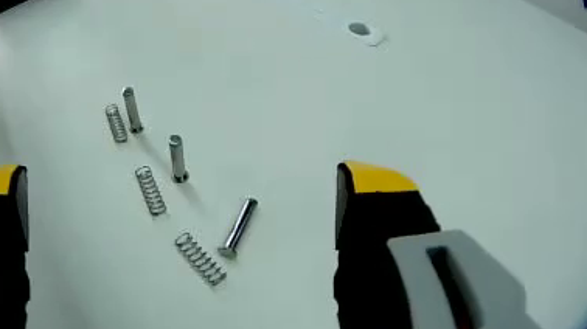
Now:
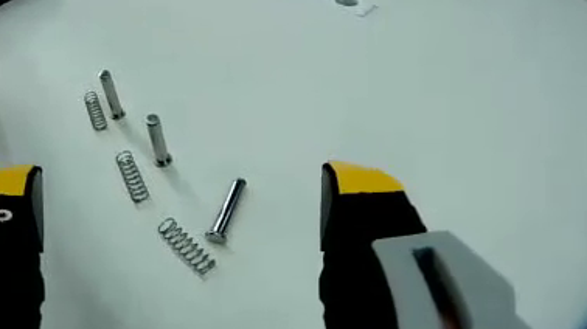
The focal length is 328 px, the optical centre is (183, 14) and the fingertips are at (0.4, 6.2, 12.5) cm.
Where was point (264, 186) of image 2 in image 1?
[274, 206]
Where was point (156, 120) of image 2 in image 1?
[178, 140]
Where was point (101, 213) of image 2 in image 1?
[119, 224]
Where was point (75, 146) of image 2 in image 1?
[94, 157]
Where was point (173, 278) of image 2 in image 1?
[186, 288]
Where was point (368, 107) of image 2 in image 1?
[374, 135]
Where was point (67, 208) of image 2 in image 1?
[85, 218]
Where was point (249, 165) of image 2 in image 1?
[261, 184]
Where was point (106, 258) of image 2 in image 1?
[123, 267]
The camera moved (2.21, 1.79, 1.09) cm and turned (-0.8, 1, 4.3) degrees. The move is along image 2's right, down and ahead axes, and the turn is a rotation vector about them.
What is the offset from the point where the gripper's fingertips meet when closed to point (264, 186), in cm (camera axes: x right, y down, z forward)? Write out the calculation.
Same point in image 1: (274, 206)
Lens distortion: too large to triangulate
Depth by eye ≈ 24.1 cm
Right of the camera ≈ 6.8 cm
Down from the camera ≈ 14.4 cm
Offset = (right, down, depth) − fingertips = (6.8, 14.4, 24.1) − (0.4, 6.2, 12.5) = (6.4, 8.2, 11.6) cm
Between the fingers? no
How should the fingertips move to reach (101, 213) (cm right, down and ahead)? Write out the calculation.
Same point in image 1: (119, 224)
Lens distortion: too large to triangulate
Depth by eye ≈ 23.2 cm
Right of the camera ≈ -6.8 cm
Down from the camera ≈ 16.7 cm
Offset = (right, down, depth) − fingertips = (-6.8, 16.7, 23.2) − (0.4, 6.2, 12.5) = (-7.2, 10.5, 10.7) cm
Between the fingers? no
